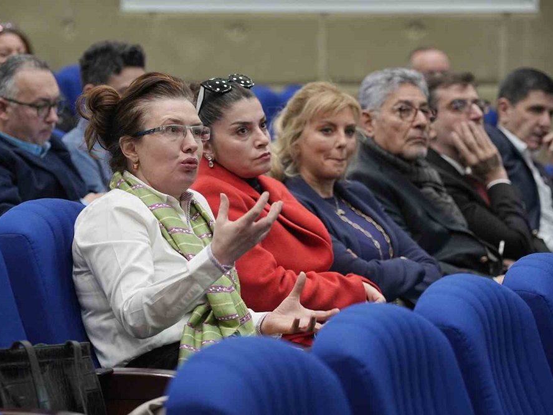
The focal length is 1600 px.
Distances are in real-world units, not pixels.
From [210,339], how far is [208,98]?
121cm

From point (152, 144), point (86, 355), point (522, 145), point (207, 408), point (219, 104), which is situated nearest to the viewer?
point (207, 408)

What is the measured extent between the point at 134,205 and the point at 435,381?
1235 mm

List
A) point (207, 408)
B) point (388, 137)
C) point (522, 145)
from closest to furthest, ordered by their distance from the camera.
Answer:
point (207, 408) → point (388, 137) → point (522, 145)

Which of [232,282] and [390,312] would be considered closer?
[390,312]

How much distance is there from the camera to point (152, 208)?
3644 mm

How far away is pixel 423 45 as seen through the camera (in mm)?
10422

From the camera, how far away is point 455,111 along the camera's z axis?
23.5 feet

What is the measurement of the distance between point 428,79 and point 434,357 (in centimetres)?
499

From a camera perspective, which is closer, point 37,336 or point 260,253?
point 37,336

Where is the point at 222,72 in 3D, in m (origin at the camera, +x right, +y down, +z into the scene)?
(-0.35, -0.88, 10.37)

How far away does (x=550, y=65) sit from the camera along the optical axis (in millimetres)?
10660

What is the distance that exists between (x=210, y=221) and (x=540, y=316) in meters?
0.92

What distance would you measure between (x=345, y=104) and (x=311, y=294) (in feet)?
3.72

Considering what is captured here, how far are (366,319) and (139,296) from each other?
106 cm

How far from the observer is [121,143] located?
3.78m

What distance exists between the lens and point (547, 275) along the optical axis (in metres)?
3.62

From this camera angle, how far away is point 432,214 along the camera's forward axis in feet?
20.2

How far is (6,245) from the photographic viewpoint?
11.3ft

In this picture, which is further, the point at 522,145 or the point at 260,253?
the point at 522,145

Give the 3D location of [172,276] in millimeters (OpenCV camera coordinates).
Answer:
(-211, 142, 3255)

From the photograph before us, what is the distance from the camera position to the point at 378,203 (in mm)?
5832

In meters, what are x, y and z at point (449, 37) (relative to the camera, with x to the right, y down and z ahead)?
(1.13, -1.12, 10.49)
